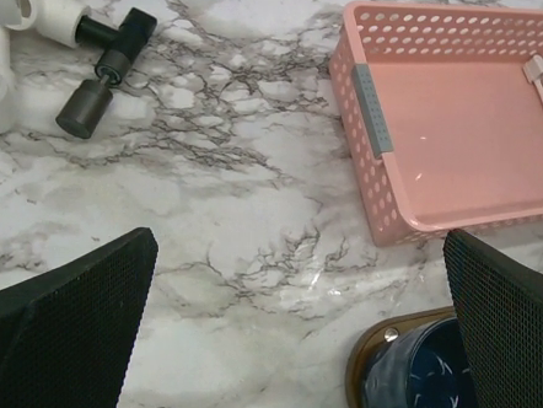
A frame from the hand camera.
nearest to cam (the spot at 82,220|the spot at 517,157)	spot at 82,220
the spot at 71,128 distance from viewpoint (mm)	386
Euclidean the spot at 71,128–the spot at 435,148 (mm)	328
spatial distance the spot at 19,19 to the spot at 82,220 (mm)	154
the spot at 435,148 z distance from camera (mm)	467
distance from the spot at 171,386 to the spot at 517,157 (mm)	399
